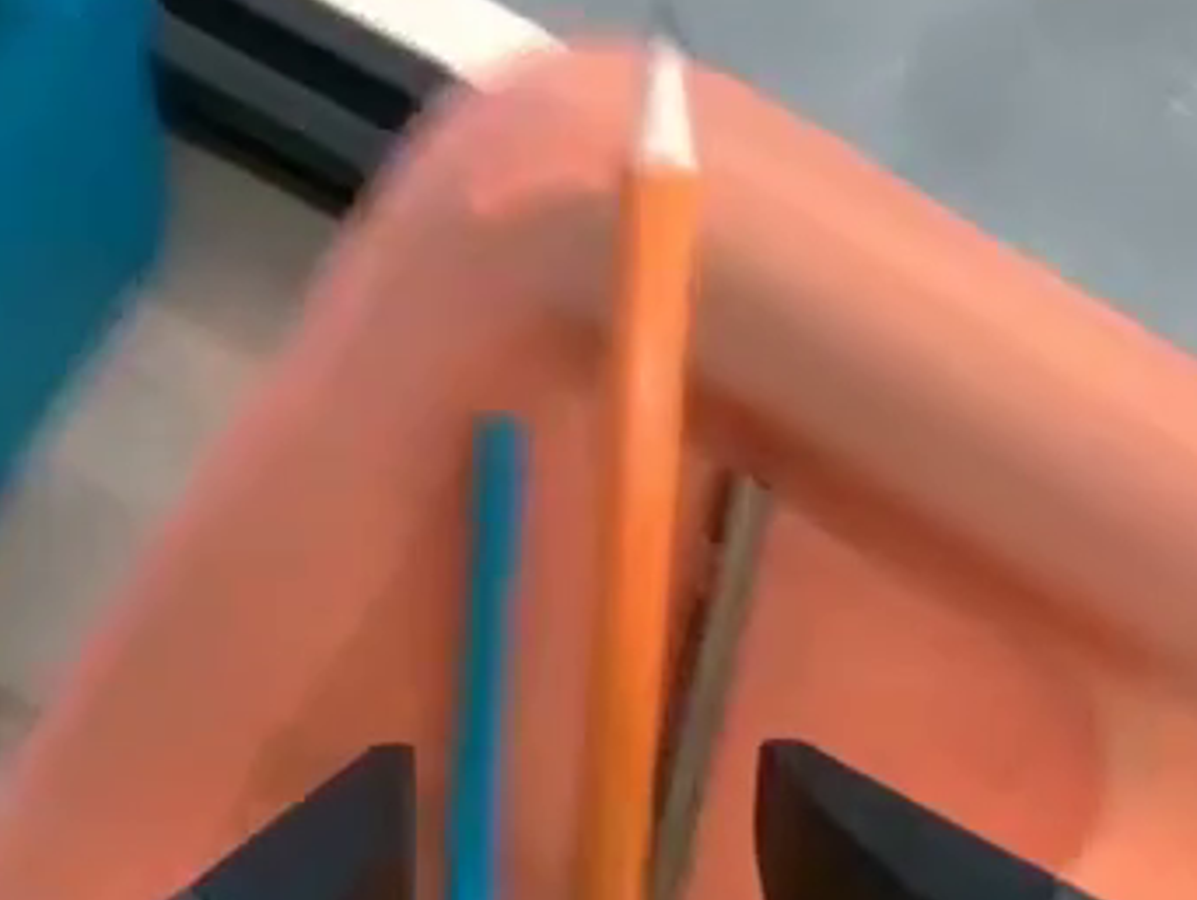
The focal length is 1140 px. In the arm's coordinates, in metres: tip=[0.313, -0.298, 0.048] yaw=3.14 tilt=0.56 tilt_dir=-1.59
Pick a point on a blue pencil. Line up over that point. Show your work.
Blue pencil: pixel (474, 695)
Spot straight below the gripper: (563, 801)
Gap right in the image ≈ -0.012 m
Gap up in the image ≈ 0.015 m
Image right, in the arm's axes = (cos(yaw), sin(yaw)) = (cos(3.14), sin(3.14)) = (-1.000, 0.002)
Image up, in the arm's axes = (-sin(yaw), cos(yaw)) = (-0.002, -1.000)
Move = gap right × image right + gap up × image up = -0.012 × (-1.000, 0.002) + 0.015 × (-0.002, -1.000) = (0.012, -0.015) m
Target = tip + move = (0.313, -0.298) + (0.012, -0.015) = (0.325, -0.313) m
Distance to move = √(0.012² + (-0.015)²) = 0.019 m
Lined up before moving (within 0.02 m)? 0.019 < 0.02, so yes
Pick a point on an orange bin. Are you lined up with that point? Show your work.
Orange bin: pixel (999, 628)
Spot straight below the gripper: (563, 801)
Gap right in the image ≈ 0.065 m
Gap up in the image ≈ 0.025 m
Image right, in the arm's axes = (cos(yaw), sin(yaw)) = (cos(3.14), sin(3.14)) = (-1.000, 0.002)
Image up, in the arm's axes = (-sin(yaw), cos(yaw)) = (-0.002, -1.000)
Move = gap right × image right + gap up × image up = 0.065 × (-1.000, 0.002) + 0.025 × (-0.002, -1.000) = (-0.065, -0.025) m
Target = tip + move = (0.313, -0.298) + (-0.065, -0.025) = (0.248, -0.323) m
Distance to move = √((-0.065)² + (-0.025)²) = 0.070 m
Lined up (within 0.02 m)? 0.070 ≥ 0.02, so no
